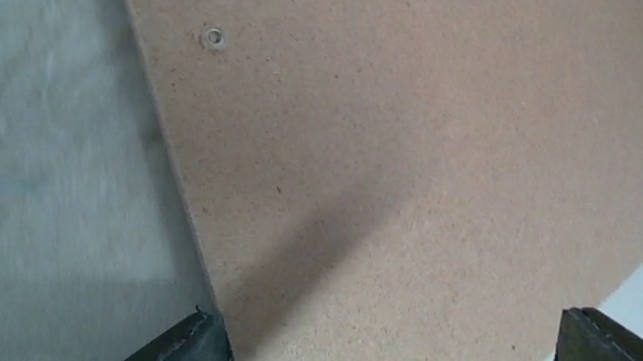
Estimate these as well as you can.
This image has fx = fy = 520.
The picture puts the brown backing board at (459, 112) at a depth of 141 millimeters.
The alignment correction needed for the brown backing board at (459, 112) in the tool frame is 18 millimeters to the right and 21 millimeters up.
